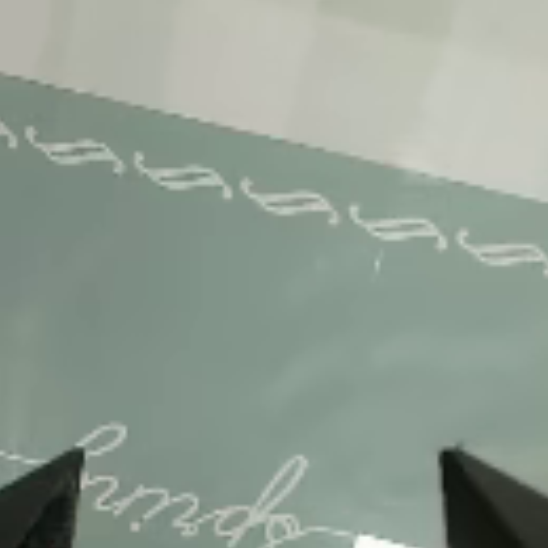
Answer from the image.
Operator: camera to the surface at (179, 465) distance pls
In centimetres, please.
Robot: 33.4 cm
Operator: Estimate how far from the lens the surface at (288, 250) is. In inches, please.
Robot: 12.2 in
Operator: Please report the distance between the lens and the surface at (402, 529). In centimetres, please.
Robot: 33.6 cm
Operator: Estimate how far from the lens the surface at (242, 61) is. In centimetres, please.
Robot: 29.4 cm
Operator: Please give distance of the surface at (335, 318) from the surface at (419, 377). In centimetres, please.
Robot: 3.4 cm
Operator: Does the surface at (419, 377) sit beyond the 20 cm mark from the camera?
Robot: yes
